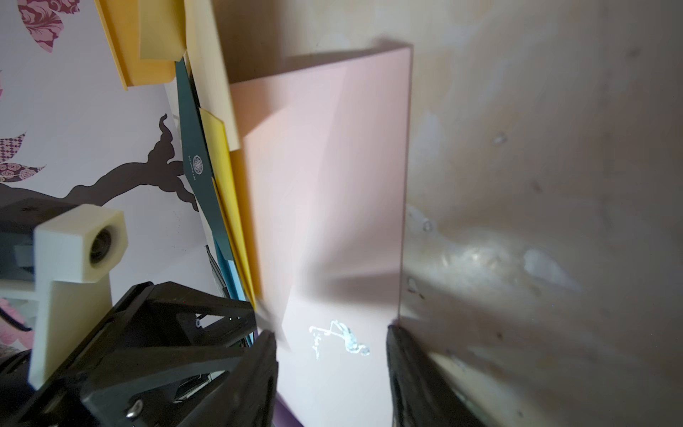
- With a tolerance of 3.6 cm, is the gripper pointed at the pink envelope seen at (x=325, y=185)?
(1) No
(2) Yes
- 1
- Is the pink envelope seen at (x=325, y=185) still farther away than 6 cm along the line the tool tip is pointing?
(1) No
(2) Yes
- 1
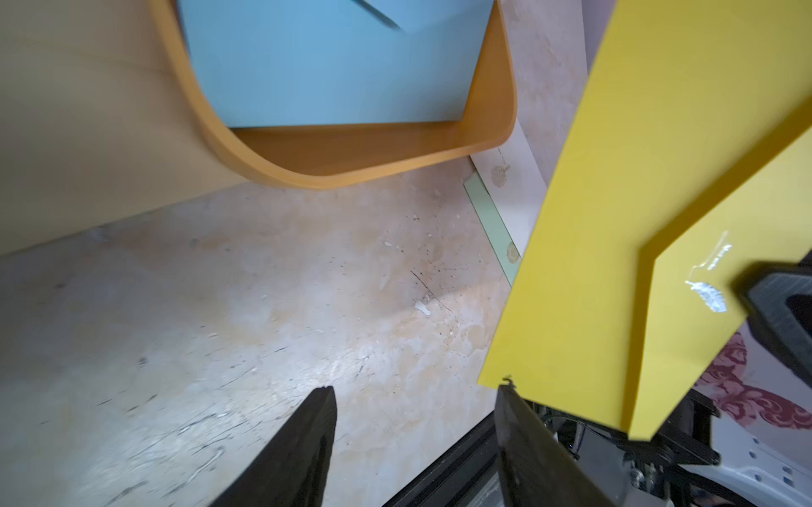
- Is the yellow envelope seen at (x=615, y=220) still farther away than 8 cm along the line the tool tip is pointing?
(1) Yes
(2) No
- 2
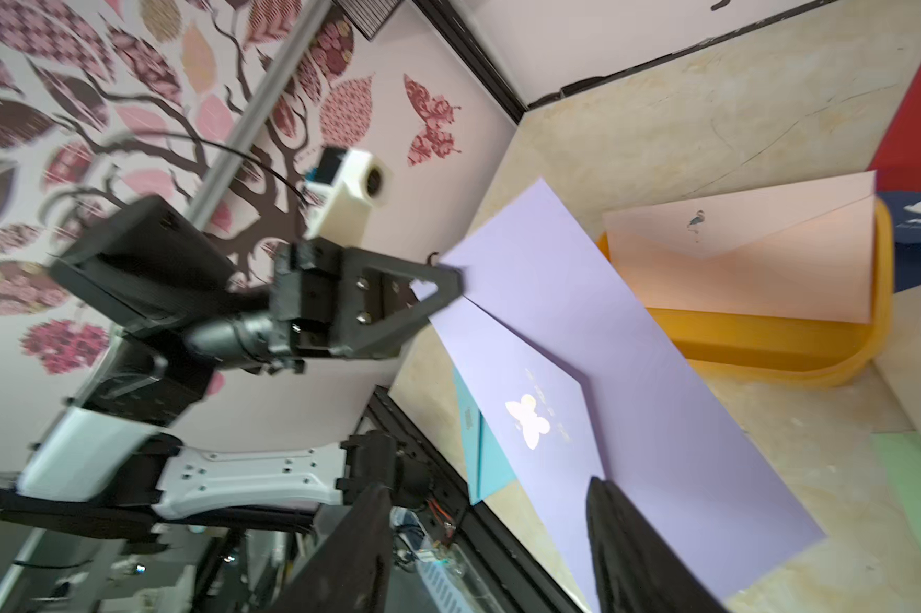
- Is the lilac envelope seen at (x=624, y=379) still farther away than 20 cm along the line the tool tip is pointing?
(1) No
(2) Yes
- 1
